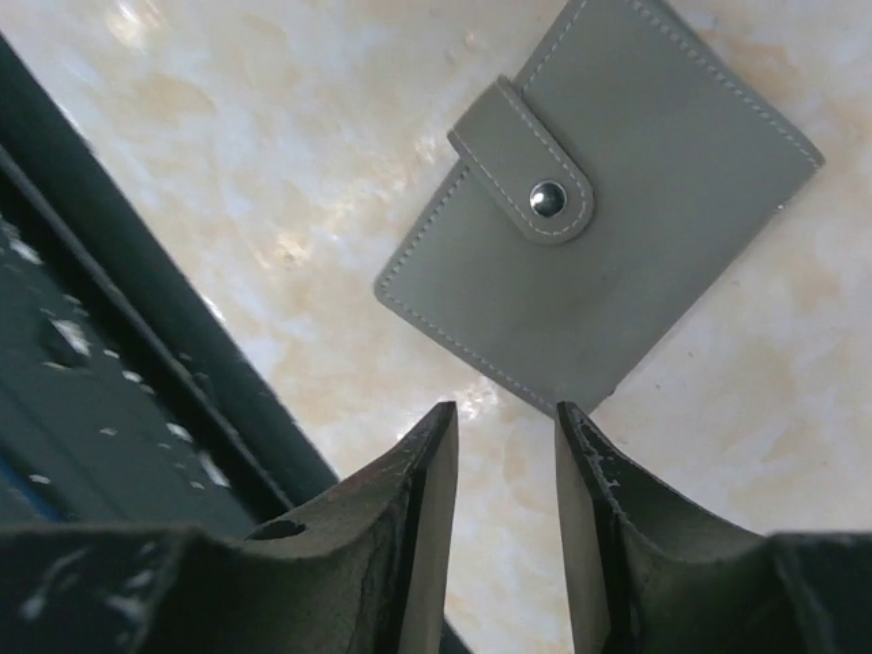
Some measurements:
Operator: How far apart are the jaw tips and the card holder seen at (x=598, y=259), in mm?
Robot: 48
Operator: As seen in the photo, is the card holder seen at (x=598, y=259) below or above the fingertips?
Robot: above
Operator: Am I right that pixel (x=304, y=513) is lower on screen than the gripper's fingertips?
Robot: yes
